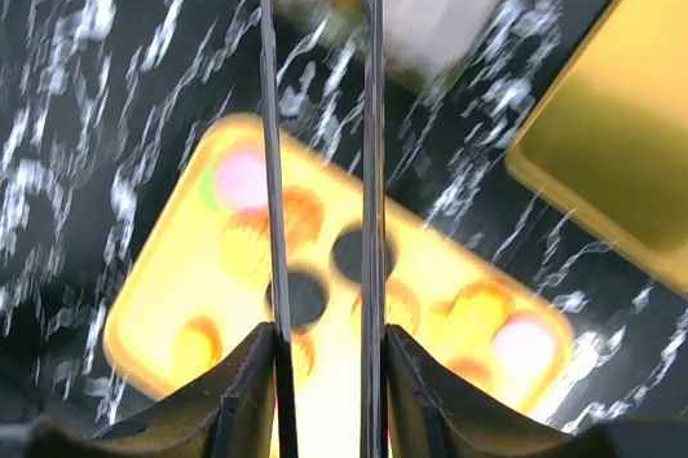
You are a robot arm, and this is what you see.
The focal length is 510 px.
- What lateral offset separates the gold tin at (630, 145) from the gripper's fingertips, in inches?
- Close to 7.9 in to the right.
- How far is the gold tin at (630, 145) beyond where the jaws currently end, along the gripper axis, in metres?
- Still 0.199 m.
